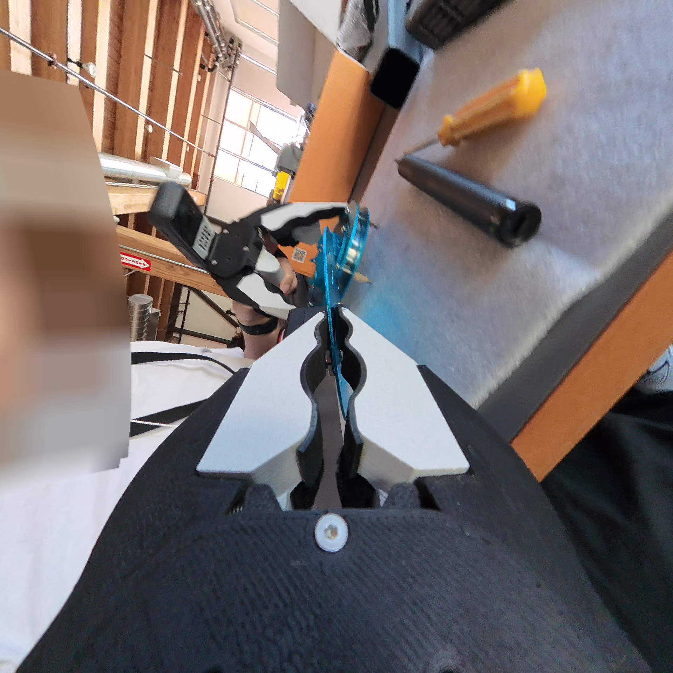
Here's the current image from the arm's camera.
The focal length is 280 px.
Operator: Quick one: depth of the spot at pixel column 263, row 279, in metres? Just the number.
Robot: 0.301
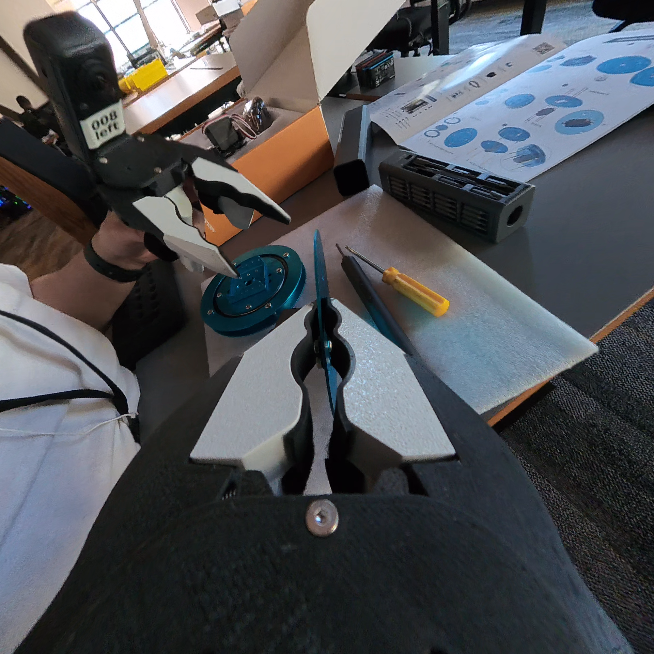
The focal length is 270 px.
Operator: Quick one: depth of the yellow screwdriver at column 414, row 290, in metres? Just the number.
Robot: 0.234
